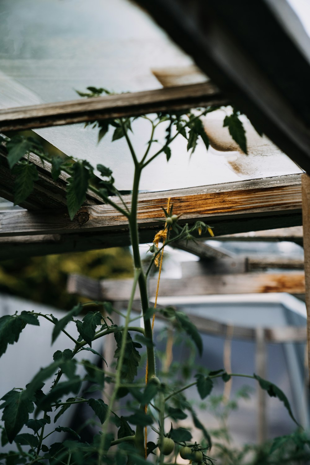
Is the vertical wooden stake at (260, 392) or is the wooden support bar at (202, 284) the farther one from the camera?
the vertical wooden stake

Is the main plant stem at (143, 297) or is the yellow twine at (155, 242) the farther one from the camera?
the yellow twine

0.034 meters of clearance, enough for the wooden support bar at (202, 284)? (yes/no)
no

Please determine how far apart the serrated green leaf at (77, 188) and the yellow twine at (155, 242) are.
about 31.8 centimeters

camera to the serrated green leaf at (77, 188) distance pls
about 113.0 centimeters

